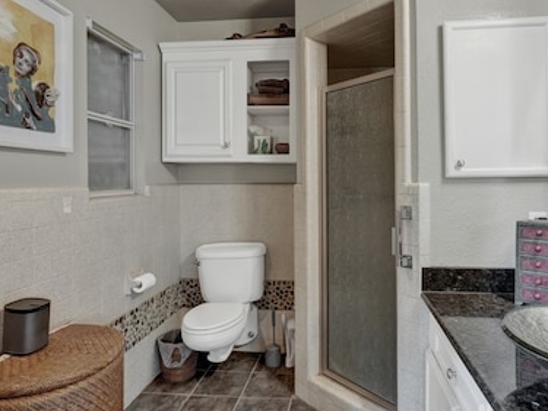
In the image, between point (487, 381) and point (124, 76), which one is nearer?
point (487, 381)

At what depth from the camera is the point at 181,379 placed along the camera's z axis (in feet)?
8.30

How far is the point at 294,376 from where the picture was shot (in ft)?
8.17

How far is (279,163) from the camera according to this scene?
102 inches

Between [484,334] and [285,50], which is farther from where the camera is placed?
[285,50]

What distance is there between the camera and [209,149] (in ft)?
8.32

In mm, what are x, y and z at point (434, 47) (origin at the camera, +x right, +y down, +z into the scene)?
(683, -668, 1424)

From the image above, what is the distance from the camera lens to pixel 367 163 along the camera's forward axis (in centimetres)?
185

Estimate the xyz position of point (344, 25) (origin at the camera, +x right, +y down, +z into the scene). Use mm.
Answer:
(373, -945, 1810)

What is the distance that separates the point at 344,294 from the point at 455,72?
129 centimetres

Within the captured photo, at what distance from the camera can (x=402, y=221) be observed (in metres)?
1.57

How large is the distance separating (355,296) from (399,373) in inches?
17.2

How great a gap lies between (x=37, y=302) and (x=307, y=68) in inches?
64.1

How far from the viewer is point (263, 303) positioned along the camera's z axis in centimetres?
282

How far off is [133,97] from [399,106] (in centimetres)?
168

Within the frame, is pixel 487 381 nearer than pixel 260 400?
Yes

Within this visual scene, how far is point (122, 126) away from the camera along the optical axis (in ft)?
7.61

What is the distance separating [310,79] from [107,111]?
1186 mm

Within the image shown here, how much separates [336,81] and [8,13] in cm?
202

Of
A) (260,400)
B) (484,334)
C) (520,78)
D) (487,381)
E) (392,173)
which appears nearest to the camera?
(487,381)

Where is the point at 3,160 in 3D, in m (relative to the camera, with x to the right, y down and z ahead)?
(-0.97, -0.18, 1.46)

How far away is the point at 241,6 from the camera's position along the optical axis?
8.15 ft

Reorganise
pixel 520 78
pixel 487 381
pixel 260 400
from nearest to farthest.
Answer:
pixel 487 381
pixel 520 78
pixel 260 400
